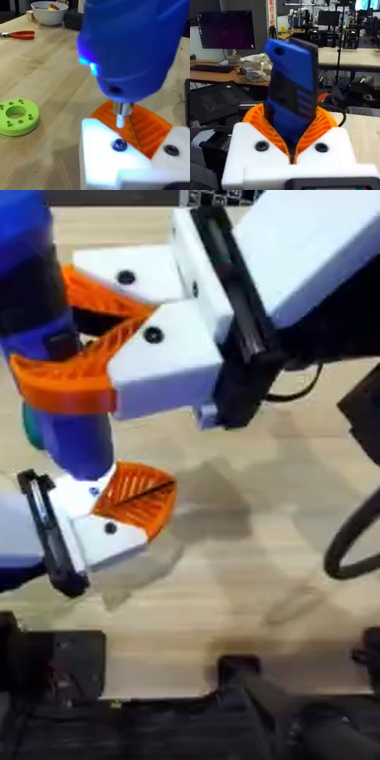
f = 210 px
**Question:** What's the range from the camera to the spot at (31, 58)?
**Answer:** 23 inches

**Question:** Is the spot at (156, 17) or the spot at (73, 2) the nearer one?
**Answer:** The spot at (156, 17)

**Question:** Does the spot at (101, 100) appear deeper in the image than the spot at (24, 114)? (Y/N)
**Answer:** Y

